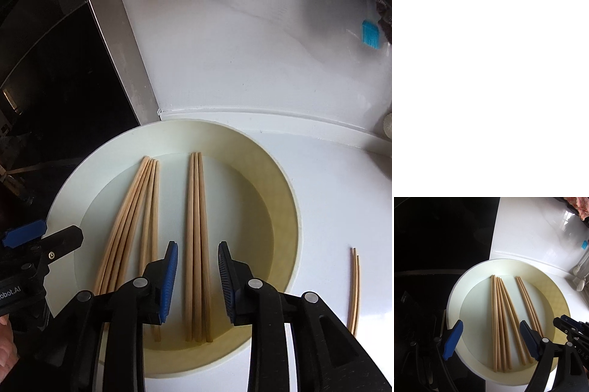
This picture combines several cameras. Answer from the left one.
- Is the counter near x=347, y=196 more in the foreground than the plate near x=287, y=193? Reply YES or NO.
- NO
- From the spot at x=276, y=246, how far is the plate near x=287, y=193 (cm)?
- 5.6 centimetres
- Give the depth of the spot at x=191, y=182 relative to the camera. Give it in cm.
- 23.4 centimetres
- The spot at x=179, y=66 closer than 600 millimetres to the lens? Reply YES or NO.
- YES
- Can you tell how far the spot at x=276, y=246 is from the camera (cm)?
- 17.0 centimetres
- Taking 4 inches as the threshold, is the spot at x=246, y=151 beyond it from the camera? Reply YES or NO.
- YES
